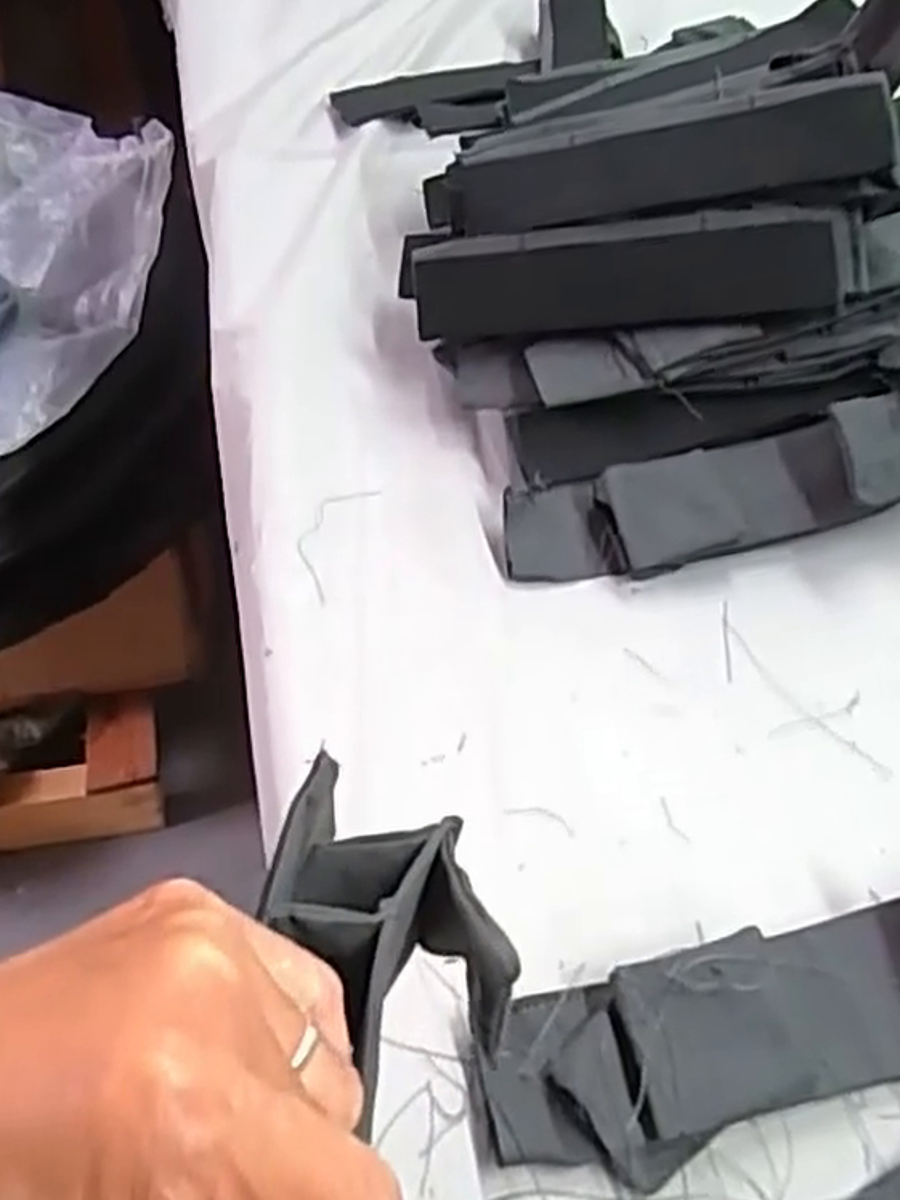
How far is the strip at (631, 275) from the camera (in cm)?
48.3
